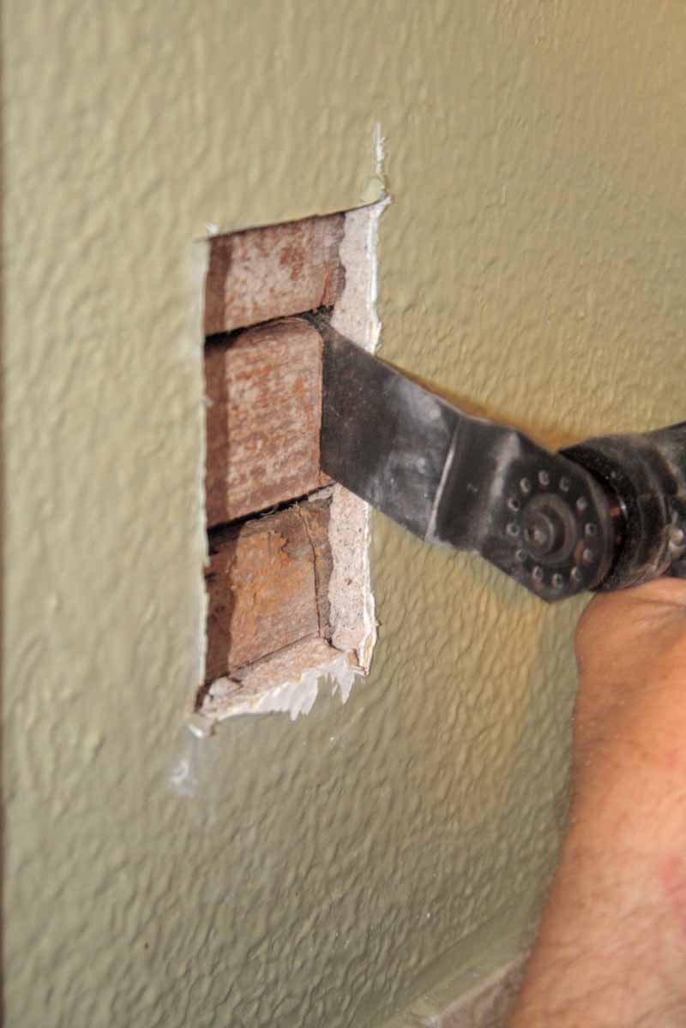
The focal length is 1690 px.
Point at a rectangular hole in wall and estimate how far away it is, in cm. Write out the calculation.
Location: (279, 472)
Opposite edges: (276, 706), (288, 225)
Size in the image = √((288 − 276)² + (706 − 225)²) = 481 px
Physical size ≈ 9.6 cm
Depth = focal length × physical size / size in the image = 1690 × 9.6 / 481 = 33.7 cm
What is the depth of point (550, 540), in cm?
32.2
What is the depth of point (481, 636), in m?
0.396
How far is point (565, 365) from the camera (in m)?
0.406
